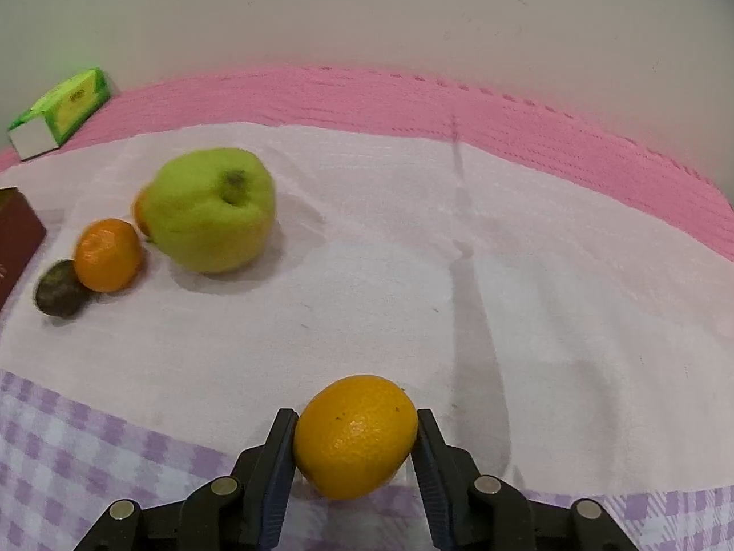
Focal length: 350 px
Find the true width of the yellow-orange citrus seen at (354, 436).
A. 2.0 cm
B. 5.7 cm
C. 4.0 cm
D. 2.8 cm
Answer: C.
I'd like the distance from the camera to the green pear-like fruit seen at (213, 210).
A. 12.6 cm
B. 7.6 cm
Answer: A.
Which has the larger depth value, the dark fruit seen at (62, 289) or the yellow-orange citrus seen at (354, 436)?
A. the dark fruit
B. the yellow-orange citrus
Answer: A.
